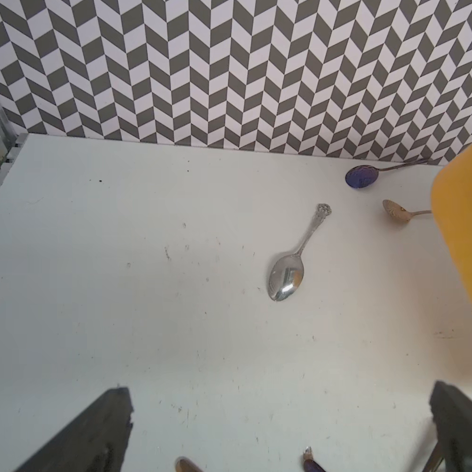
Operator: If the gripper visits the purple spoon at (361, 175) and then comes home, is the homeward part of the trip rightward as seen from the wrist camera?
Robot: no
Operator: Which side edge of the image, left or right, would the purple spoon at (361, 175) reach if pushed sideways along the longest route out?
Robot: left
Operator: Suppose I mirror this picture across its vertical axis. Would the rose-gold spoon at (399, 212) then appear on the left or right?
Robot: left
